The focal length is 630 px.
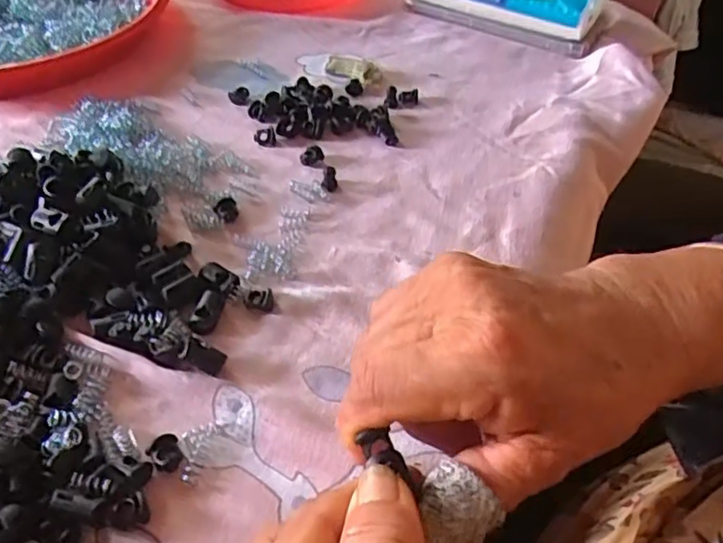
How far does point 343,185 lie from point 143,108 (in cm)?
15.9

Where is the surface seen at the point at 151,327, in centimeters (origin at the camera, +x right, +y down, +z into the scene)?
(-9.7, 2.6, 28.7)

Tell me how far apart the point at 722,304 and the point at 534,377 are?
0.09 m

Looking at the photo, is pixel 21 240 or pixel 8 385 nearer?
pixel 8 385

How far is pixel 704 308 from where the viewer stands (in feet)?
0.79

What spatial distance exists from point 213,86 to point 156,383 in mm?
260

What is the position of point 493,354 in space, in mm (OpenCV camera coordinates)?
(39, 25, 193)

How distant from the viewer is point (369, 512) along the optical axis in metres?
0.19

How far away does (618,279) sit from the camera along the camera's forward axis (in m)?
0.24

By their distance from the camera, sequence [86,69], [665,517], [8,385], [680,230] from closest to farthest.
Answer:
[665,517] < [8,385] < [86,69] < [680,230]

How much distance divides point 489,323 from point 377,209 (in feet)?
0.62

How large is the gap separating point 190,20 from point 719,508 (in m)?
0.50

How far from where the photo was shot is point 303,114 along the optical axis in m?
0.43

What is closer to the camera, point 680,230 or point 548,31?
point 548,31

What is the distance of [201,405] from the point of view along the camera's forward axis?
0.27m

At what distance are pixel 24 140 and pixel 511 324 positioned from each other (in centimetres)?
34.3

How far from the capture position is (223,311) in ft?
1.02

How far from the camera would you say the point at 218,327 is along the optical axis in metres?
0.30

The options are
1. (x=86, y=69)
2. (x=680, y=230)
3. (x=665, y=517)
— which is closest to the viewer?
(x=665, y=517)

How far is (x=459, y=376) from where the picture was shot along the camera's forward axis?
196 millimetres

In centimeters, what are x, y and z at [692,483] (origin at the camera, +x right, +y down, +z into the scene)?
(12.2, 7.9, 24.8)

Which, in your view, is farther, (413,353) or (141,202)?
(141,202)

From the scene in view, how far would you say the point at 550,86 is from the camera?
49.9 cm
